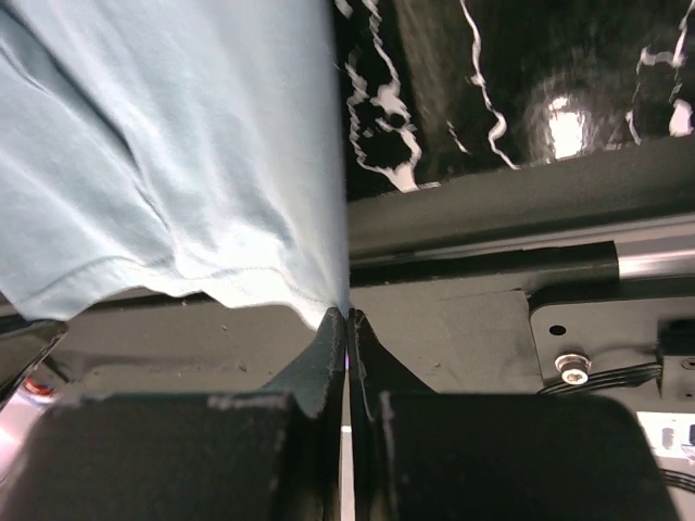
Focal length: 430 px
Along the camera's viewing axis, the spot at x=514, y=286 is 17.3 centimetres out.
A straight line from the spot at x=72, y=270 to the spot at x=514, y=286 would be 23.6 centimetres long.
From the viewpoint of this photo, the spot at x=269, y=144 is 15.5 centimetres away.
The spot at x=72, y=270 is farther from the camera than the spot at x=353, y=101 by 9.6 centimetres.
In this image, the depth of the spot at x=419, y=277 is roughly 18.8 centimetres.
